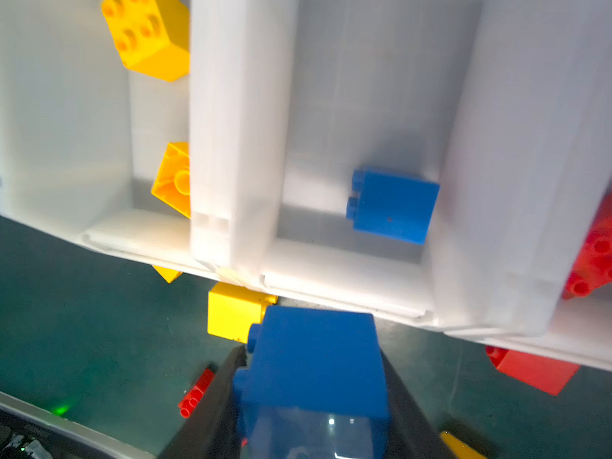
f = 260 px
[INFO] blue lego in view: true
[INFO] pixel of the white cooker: not in this picture
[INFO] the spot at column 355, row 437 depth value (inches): 2.9
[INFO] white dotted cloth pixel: white dotted cloth not visible
